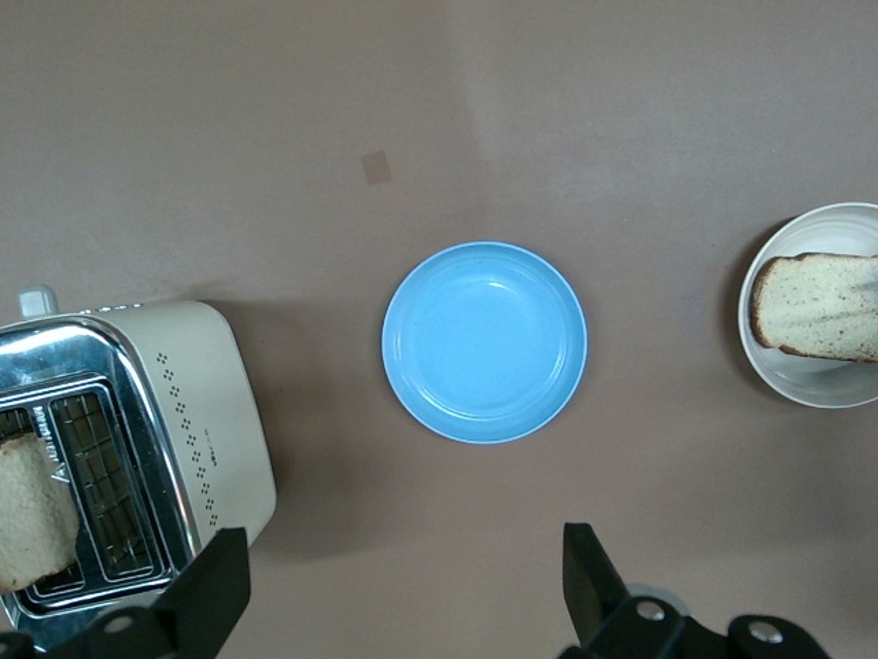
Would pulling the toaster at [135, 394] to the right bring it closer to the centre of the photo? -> yes
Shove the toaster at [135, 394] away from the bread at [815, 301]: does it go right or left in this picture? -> left
